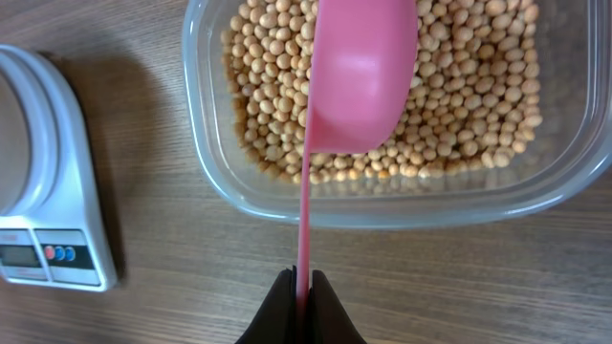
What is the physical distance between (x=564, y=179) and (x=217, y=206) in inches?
7.94

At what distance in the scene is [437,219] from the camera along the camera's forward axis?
117mm

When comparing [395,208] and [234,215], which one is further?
[234,215]

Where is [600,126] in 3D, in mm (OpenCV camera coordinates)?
(91, -14, 94)

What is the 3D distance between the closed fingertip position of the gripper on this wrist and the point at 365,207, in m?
0.047

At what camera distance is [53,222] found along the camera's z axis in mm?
268

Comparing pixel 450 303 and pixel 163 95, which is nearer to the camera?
pixel 450 303

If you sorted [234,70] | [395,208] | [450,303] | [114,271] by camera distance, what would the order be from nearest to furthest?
1. [395,208]
2. [234,70]
3. [450,303]
4. [114,271]

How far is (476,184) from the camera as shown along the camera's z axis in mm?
121

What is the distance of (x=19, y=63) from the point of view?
23.8cm

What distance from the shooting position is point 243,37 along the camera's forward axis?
0.143 m

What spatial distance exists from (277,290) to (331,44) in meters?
0.079

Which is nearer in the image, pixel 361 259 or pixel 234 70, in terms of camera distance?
pixel 234 70

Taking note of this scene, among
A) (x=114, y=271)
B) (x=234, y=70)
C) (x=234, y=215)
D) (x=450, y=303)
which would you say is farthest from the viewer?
(x=114, y=271)

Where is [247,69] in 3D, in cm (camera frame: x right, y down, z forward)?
(-2.6, -4.9, 14.8)

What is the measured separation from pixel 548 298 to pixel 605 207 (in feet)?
0.183

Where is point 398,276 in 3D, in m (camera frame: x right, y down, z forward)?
(0.060, 0.066, 0.194)

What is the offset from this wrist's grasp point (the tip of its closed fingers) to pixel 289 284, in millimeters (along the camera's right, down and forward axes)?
(-3, -6, -14)

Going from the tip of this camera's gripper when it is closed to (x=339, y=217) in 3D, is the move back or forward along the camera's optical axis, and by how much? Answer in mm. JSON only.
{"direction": "forward", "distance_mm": 34}

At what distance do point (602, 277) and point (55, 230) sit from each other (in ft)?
1.271

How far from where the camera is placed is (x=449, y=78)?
146mm

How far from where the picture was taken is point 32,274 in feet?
0.982

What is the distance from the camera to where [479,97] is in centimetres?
13.9

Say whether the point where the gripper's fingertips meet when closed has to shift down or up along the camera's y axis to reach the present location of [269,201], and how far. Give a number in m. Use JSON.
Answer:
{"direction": "up", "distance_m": 0.021}

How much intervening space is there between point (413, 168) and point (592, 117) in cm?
6.4

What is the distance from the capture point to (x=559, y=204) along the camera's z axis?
160mm

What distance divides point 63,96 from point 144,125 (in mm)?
70
